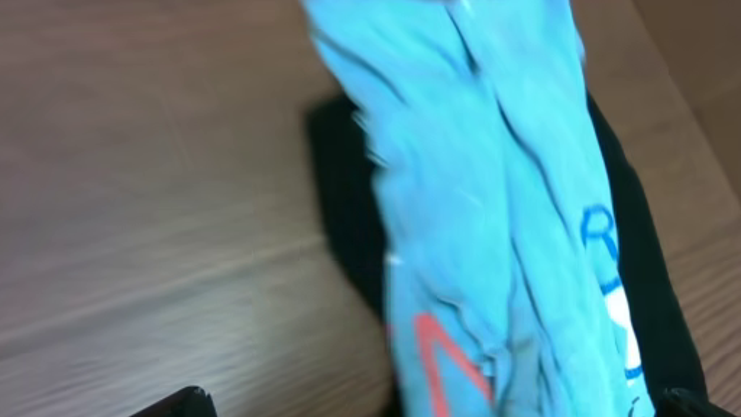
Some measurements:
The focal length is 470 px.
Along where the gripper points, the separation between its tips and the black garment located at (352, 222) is 0.143 meters.
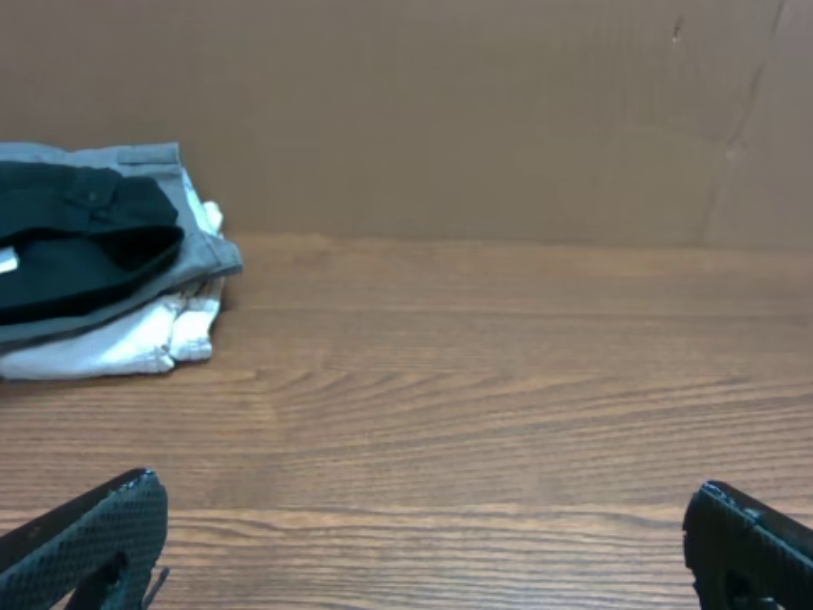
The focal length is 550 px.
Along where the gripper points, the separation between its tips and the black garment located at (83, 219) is 0.291 meters.
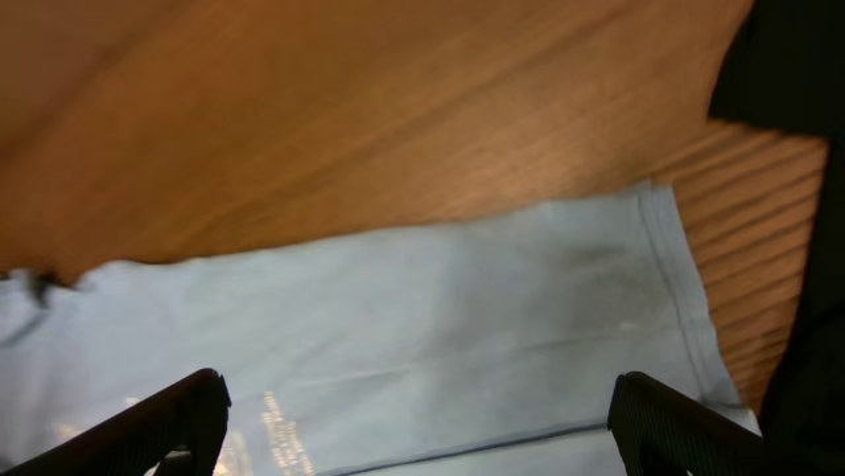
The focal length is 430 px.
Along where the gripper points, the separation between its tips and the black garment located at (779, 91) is 0.133 meters.
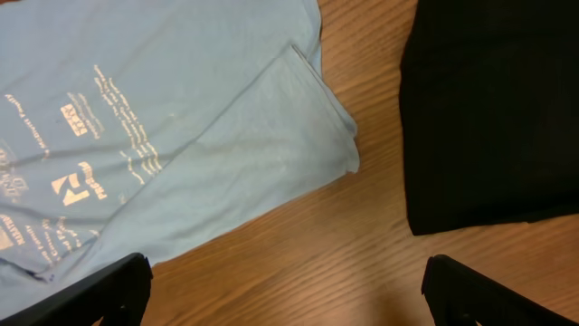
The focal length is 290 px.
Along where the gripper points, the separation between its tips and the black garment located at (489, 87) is 0.229 meters.
